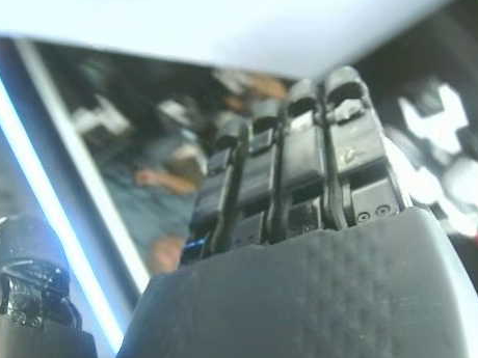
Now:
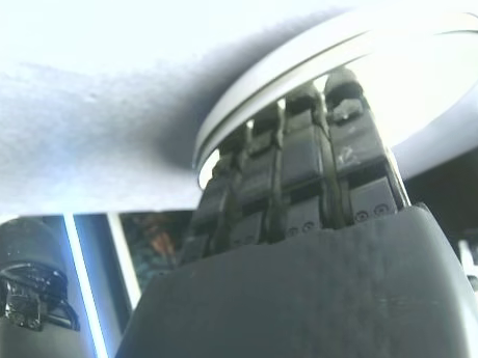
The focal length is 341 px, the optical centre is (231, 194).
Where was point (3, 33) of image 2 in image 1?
out of view
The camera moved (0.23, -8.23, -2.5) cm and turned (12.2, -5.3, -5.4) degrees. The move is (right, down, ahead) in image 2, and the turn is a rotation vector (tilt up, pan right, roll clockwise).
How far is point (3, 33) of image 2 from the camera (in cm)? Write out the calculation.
In image 1: out of view, so can't triangulate
Estimated depth ≈ 11.5 cm
